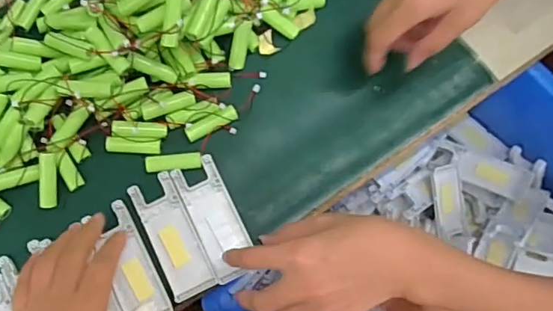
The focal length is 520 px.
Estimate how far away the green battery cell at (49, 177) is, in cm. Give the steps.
Edges: (47, 152), (48, 209)
Actual size ~ 5.0 cm
Apparent size = sqrt((48 - 47)**2 + (209 - 152)**2) = 57 px
Distance from the camera = focal length * actual size / apparent size = 520 * 5.0 / 57 = 45.6 cm
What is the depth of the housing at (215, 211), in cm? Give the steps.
Edges: (175, 170), (226, 283)
Actual size ~ 10.8 cm
Apparent size = sqrt((226 - 175)**2 + (283 - 170)**2) = 124 px
Distance from the camera = focal length * actual size / apparent size = 520 * 10.8 / 124 = 45.3 cm
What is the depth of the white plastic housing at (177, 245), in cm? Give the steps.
Edges: (137, 186), (186, 301)
Actual size ~ 10.8 cm
Apparent size = sqrt((186 - 137)**2 + (301 - 186)**2) = 125 px
Distance from the camera = focal length * actual size / apparent size = 520 * 10.8 / 125 = 44.9 cm
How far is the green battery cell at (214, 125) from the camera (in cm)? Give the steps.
Edges: (185, 135), (237, 111)
Actual size ~ 5.2 cm
Apparent size = sqrt((237 - 185)**2 + (135 - 111)**2) = 57 px
Distance from the camera = focal length * actual size / apparent size = 520 * 5.2 / 57 = 47.4 cm
